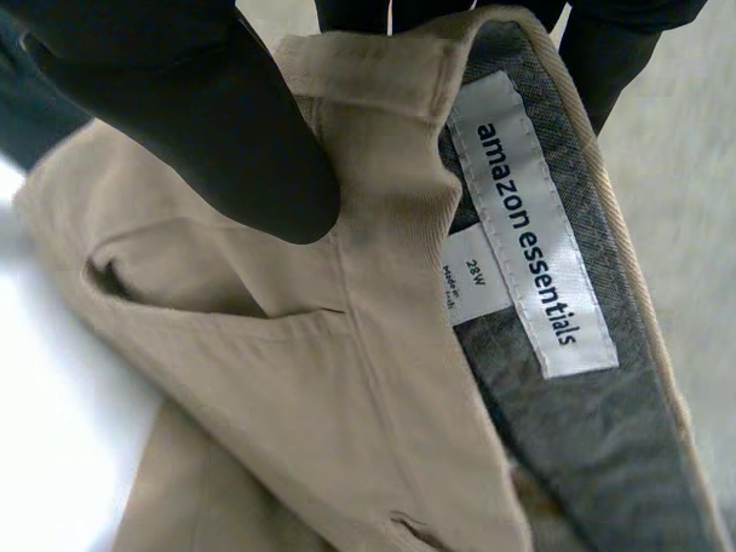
How much farther the spot at pixel (x=680, y=249) is than the spot at pixel (x=3, y=321) from the camera: 29.9cm.
Of the spot at pixel (x=11, y=174) and the spot at pixel (x=731, y=72), the one nearer the lens is the spot at pixel (x=11, y=174).
A straight line from the spot at pixel (x=11, y=174) to the spot at pixel (x=680, y=249) would be 73.9cm long.
The z-distance from the camera to the spot at pixel (x=628, y=110) is 59.3cm.
The 3D distance between the spot at pixel (x=731, y=72) and the spot at pixel (x=3, y=321) comes to 75.2cm.
The spot at pixel (x=728, y=455) appears at a camera distance of 61.4cm.
The real-world distance between the spot at pixel (x=672, y=206) and the spot at pixel (x=628, y=110) is approximately 13.1cm.
Measured from the camera, the spot at pixel (x=672, y=206) is 59.3cm away.
